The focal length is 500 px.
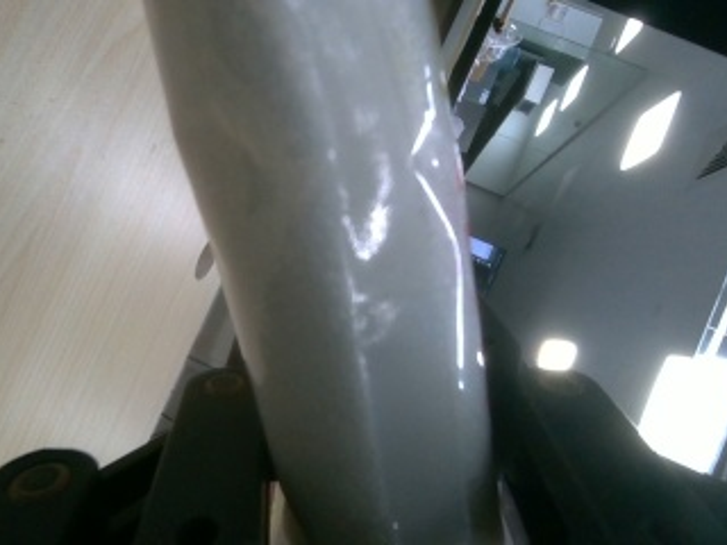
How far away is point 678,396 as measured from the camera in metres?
3.099

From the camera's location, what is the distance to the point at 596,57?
384.4cm

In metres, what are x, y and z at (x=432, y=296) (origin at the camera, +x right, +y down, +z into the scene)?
(0.009, 0.003, 0.063)

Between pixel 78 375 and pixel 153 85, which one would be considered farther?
pixel 78 375

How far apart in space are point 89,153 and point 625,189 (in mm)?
4236

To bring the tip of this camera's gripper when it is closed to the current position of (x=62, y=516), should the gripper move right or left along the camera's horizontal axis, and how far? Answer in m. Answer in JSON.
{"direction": "left", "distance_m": 0.032}

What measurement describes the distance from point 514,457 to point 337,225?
0.041m

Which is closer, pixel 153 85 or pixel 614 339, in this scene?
pixel 153 85

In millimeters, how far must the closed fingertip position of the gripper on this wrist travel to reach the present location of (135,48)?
237

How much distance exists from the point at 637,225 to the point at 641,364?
1022 millimetres

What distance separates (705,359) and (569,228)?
1.338m

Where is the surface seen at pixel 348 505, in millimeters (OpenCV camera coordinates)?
(-2, 30, 64)

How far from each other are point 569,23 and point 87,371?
430.0 centimetres

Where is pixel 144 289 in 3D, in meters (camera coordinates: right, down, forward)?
(-0.189, 0.015, 0.409)

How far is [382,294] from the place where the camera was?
6.1 cm

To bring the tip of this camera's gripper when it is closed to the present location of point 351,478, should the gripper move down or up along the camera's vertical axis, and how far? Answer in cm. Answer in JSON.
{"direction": "down", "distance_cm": 2.0}

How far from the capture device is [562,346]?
3.853 meters

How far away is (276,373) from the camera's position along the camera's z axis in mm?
63

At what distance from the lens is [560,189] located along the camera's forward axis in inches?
158.15

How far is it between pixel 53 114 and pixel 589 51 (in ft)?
14.227

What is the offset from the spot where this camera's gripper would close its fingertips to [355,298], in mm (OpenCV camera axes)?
(1, -3, -53)

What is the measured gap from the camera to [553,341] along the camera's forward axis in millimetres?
3939

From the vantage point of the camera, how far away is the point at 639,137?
13.034 ft

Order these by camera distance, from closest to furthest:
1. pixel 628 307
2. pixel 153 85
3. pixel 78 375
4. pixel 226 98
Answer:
pixel 226 98 → pixel 153 85 → pixel 78 375 → pixel 628 307

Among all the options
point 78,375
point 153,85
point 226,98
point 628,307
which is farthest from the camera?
point 628,307

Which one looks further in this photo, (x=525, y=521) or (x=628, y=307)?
(x=628, y=307)

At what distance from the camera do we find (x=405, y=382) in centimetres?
6.3
